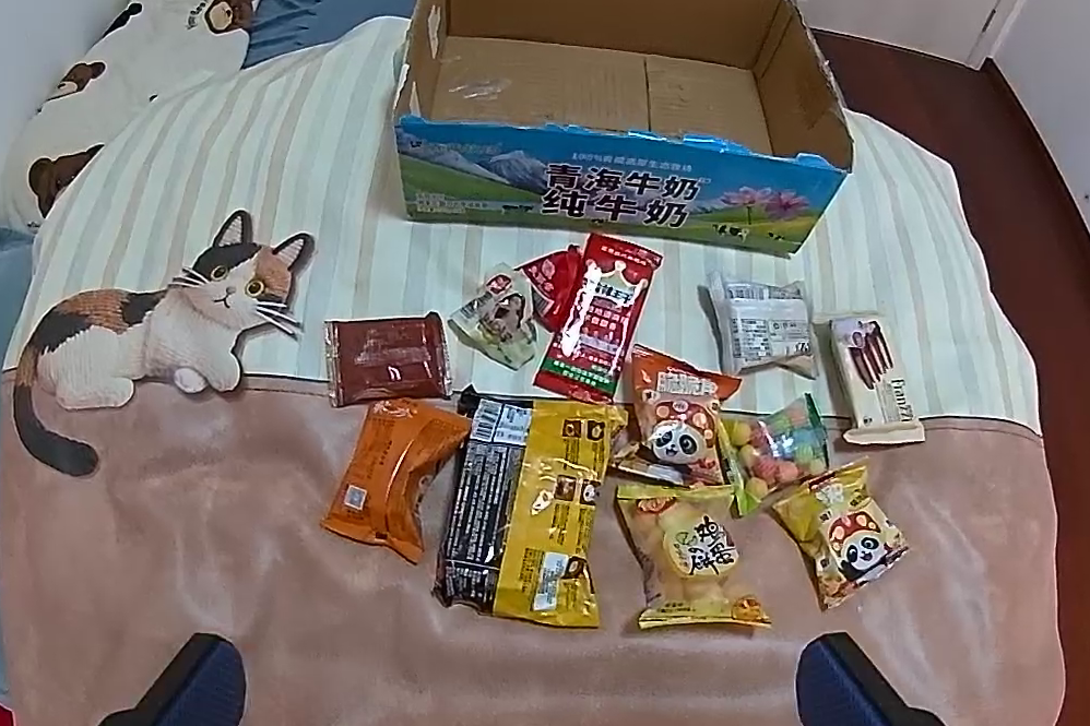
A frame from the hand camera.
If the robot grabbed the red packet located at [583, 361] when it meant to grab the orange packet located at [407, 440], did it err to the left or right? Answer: right
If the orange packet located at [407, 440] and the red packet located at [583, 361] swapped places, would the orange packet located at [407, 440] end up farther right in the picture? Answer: yes
